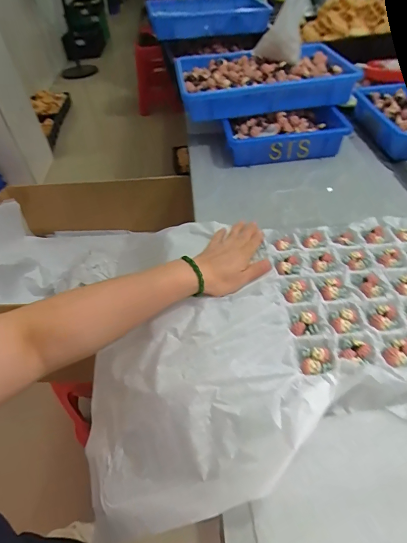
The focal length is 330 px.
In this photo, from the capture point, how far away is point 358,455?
12.30 inches

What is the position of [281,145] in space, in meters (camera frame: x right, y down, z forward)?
(0.158, -0.256, 0.676)

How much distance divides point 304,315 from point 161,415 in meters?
0.199

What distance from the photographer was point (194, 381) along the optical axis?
348 millimetres

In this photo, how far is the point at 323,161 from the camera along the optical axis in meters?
0.700

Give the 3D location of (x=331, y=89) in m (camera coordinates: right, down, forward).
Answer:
(0.261, -0.372, 0.681)

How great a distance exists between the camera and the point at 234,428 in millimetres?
329

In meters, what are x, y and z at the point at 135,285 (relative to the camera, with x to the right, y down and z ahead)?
(-0.077, 0.016, 0.377)

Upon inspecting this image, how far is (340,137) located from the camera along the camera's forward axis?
0.672 metres

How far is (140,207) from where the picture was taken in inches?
35.51

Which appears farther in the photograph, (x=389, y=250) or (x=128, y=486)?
(x=389, y=250)

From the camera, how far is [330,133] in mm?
654

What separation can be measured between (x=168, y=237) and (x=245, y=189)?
0.698 ft

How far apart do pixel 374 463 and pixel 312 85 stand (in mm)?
651

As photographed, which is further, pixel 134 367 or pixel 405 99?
pixel 405 99

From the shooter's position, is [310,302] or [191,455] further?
[310,302]

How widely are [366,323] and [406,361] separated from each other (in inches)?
2.19

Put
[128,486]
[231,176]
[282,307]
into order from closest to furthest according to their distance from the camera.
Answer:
[128,486]
[282,307]
[231,176]

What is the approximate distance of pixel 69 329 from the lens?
356 mm

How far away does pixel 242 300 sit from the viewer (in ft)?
1.383

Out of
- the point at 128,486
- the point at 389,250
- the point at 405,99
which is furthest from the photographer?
the point at 405,99

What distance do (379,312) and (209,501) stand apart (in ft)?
0.923

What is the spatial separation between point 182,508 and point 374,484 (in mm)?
173
